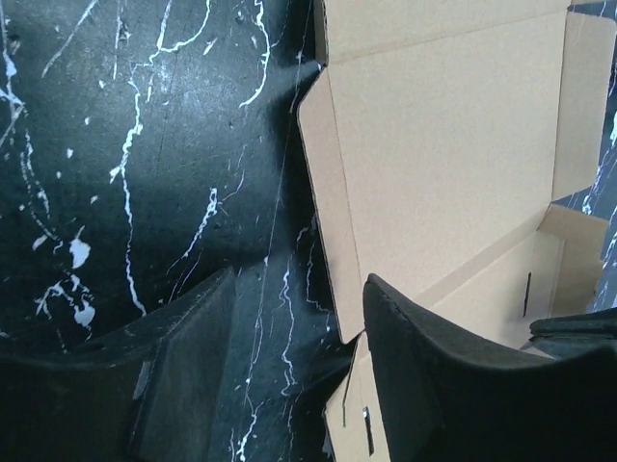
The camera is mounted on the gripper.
Report the depth value at the surface at [462, 433]. Roughly is fine.

approx. 0.06 m

Report the depth value at the surface at [561, 349]. Roughly is fine.

approx. 0.29 m

Report the depth value at the surface at [565, 26]. Roughly is fine.

approx. 0.24 m

Report the depth value at the surface at [607, 190]. Roughly is fine.

approx. 0.38 m

